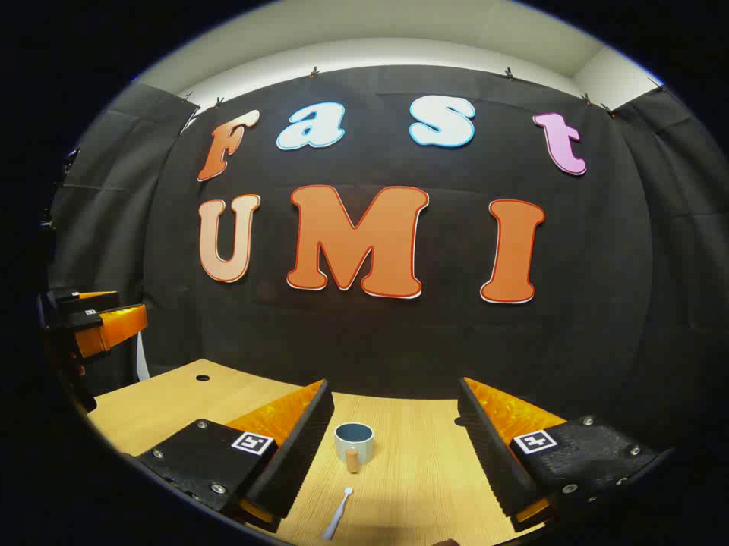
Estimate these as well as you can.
**The surface at (196,346) farther than the grey-blue cup at (353,442) by?
A. 691 millimeters B. 404 millimeters**
B

**Check: the surface at (396,377) nearer than 200 millimeters to camera?
A. Yes B. No**
B

**I'd like to know the distance between the grey-blue cup at (353,442) and the surface at (485,108).
A. 473 millimeters B. 995 millimeters C. 2089 millimeters**
B

**How far does the camera sit from the surface at (418,236)?
A. 559 millimeters B. 990 millimeters C. 1754 millimeters**
A

**What's the z-distance of the surface at (440,147) from the camera?
A. 539 millimeters B. 258 millimeters**
A

**Out of the surface at (386,183) and the surface at (239,301), which is closer in?
A. the surface at (239,301) B. the surface at (386,183)**
B

**I'm wondering how far the surface at (396,377) is from the surface at (440,147).
A. 1260 millimeters B. 715 millimeters**
B

**Estimate depth: the surface at (485,108).
A. 504 millimeters B. 138 millimeters C. 264 millimeters**
A

